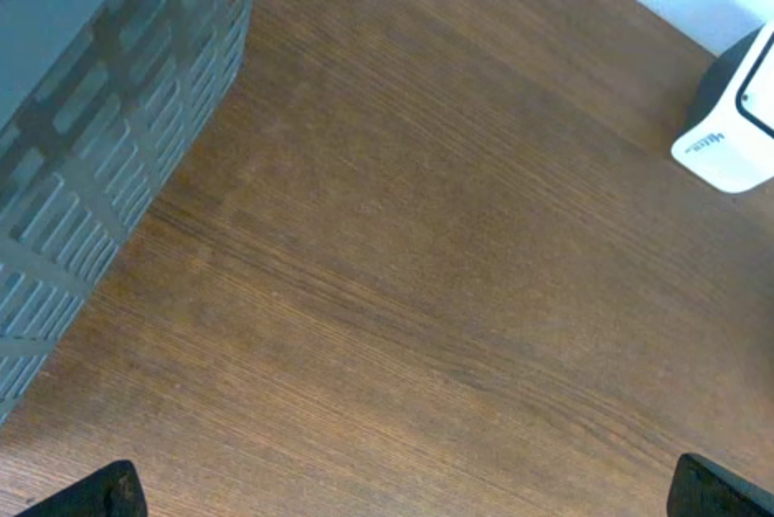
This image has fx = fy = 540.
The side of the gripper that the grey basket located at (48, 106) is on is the left.
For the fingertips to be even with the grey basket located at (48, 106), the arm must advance 0.09 m.
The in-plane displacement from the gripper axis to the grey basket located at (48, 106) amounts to 0.11 m left and 0.05 m up.
